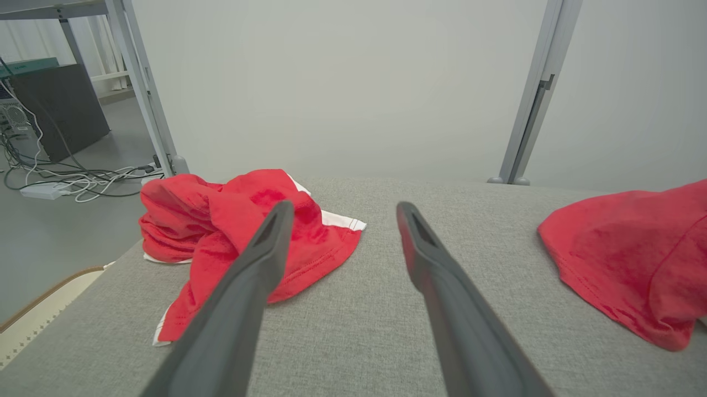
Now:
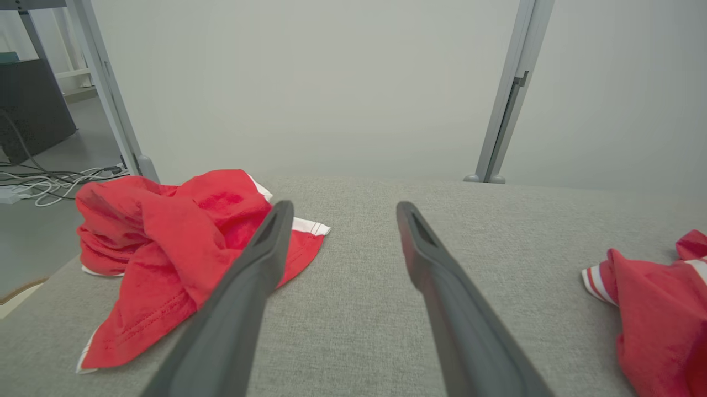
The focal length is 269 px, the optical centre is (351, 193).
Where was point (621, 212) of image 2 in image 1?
hidden
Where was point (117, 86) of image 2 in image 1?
[156, 90]
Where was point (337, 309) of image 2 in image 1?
[379, 296]
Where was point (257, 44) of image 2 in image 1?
[288, 50]
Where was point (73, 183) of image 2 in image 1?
[109, 181]
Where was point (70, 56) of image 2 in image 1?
[103, 60]
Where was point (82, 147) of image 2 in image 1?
[114, 147]
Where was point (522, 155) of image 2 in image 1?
[547, 157]
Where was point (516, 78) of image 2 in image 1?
[541, 81]
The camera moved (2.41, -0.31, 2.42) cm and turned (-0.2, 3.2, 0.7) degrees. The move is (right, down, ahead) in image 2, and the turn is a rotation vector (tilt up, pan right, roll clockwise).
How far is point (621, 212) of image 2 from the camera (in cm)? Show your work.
Same point in image 1: hidden, so can't triangulate
Depth by eye ~ 34.7 cm
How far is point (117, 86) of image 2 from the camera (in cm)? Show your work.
Same point in image 1: (156, 90)
Lens distortion: too large to triangulate
Depth by eye ~ 69.4 cm
